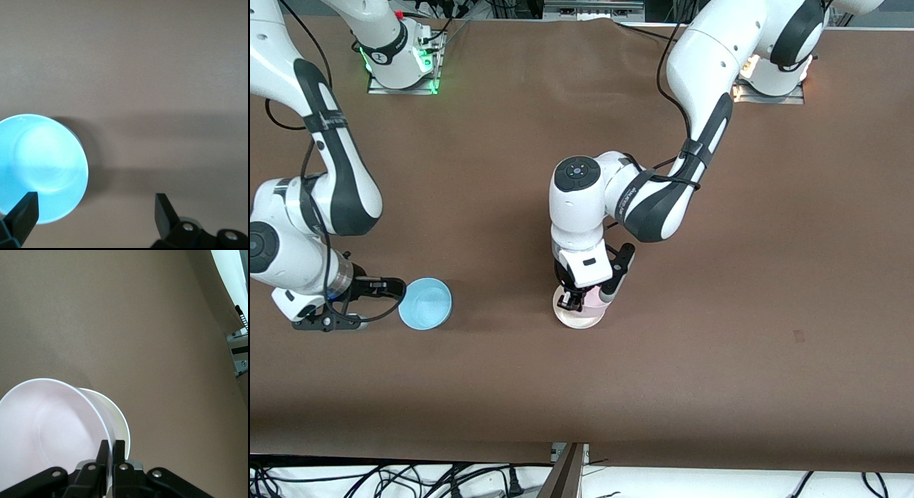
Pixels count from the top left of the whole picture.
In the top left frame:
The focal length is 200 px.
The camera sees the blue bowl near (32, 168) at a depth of 9.6 in.
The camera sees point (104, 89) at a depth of 9.4 in.
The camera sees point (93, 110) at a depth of 9.5 in.
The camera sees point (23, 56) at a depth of 9.1 in.
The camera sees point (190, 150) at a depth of 9.9 in.
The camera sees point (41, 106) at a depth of 9.4 in.
